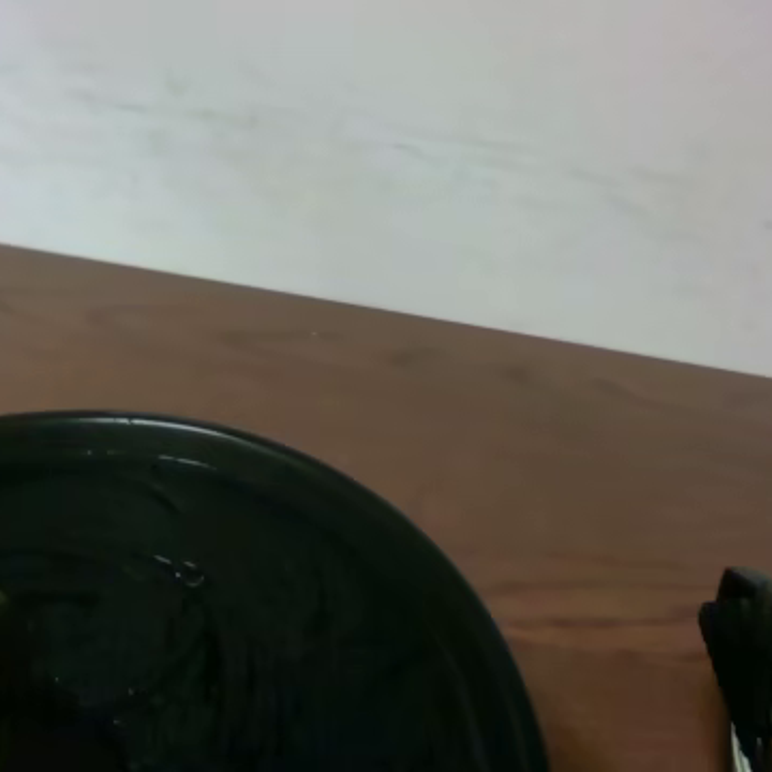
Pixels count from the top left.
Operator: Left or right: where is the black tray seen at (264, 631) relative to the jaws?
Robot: left
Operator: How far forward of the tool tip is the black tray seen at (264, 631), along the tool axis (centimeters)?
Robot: 16.0
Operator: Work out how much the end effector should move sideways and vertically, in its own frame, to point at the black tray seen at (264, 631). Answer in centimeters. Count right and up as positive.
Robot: -3.7, -15.4
